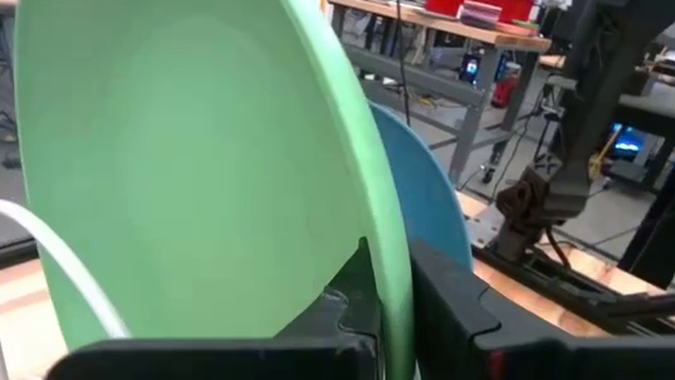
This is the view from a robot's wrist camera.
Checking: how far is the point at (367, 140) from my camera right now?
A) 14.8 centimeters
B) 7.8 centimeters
B)
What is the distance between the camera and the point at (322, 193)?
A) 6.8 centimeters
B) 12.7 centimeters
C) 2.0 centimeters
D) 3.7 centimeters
B)
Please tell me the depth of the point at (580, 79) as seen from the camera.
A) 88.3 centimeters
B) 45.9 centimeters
B)
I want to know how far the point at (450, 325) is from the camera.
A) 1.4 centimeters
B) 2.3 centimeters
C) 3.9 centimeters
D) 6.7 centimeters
D)
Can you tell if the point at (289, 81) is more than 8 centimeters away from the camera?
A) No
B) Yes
B)
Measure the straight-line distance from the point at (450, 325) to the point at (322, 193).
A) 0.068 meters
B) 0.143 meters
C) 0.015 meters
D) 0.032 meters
A)
